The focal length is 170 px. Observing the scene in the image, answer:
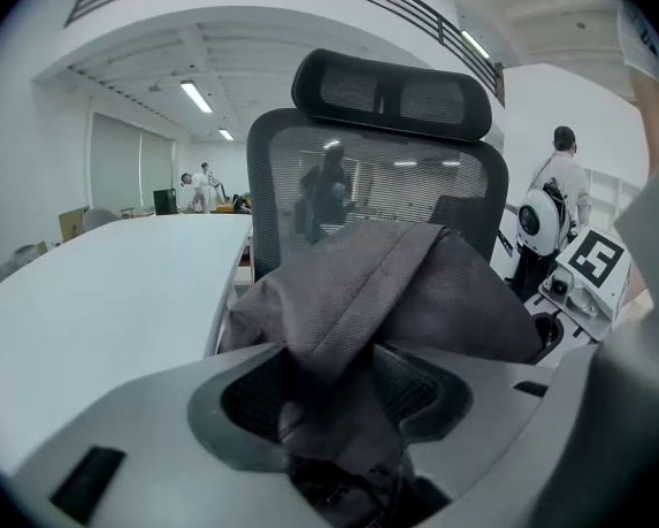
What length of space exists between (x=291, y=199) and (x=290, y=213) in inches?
0.96

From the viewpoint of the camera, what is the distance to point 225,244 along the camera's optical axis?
311 millimetres

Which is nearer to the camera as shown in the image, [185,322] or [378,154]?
[185,322]

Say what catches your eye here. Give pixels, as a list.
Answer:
- bag (395, 287)

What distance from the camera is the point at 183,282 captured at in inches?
6.93

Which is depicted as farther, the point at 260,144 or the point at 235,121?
the point at 235,121

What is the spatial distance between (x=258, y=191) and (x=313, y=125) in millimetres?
159

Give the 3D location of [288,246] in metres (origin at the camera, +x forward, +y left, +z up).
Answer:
(0.295, 0.072, 0.030)

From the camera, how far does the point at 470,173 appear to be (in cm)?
25.8

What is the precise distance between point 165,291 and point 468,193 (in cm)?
49.7

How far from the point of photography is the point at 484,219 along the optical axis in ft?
0.894

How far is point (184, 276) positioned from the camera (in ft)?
0.612

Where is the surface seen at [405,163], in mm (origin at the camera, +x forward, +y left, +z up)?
(276, -139, 182)

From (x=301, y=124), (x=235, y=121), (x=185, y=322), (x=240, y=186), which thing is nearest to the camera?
(x=185, y=322)

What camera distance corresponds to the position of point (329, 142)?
0.272 meters

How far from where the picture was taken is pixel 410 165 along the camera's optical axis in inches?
10.83

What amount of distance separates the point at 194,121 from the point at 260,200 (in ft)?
17.016

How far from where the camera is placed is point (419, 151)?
10.57 inches
